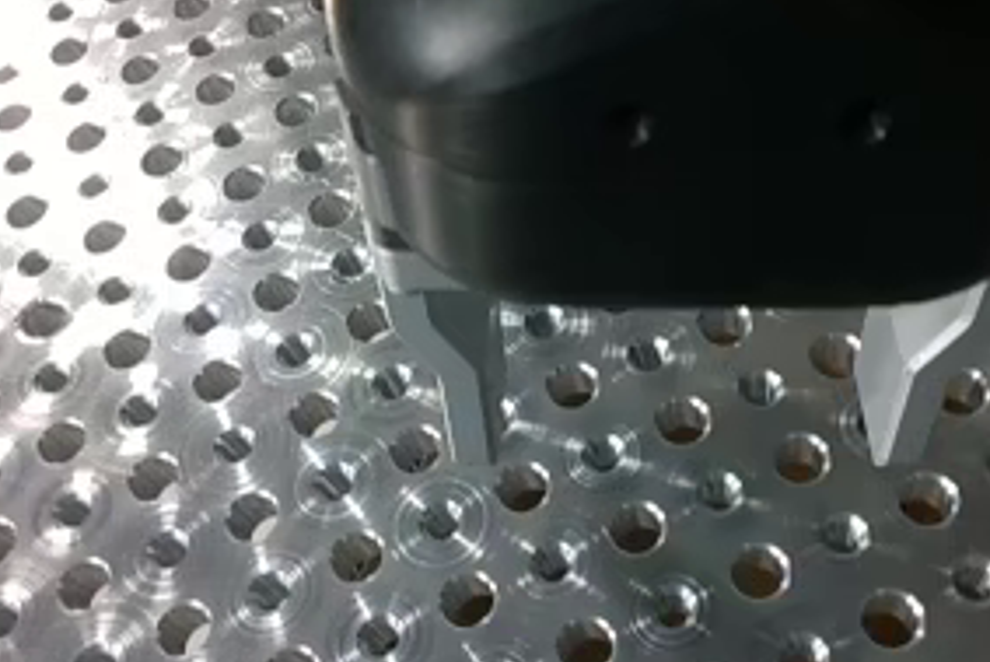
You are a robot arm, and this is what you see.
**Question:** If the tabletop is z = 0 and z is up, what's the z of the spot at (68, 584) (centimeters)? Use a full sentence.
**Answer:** Measured up from the tabletop, the spot at (68, 584) is at 0.0 centimetres.

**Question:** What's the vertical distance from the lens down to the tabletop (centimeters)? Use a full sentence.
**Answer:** The camera is 15.8 centimetres above the tabletop.

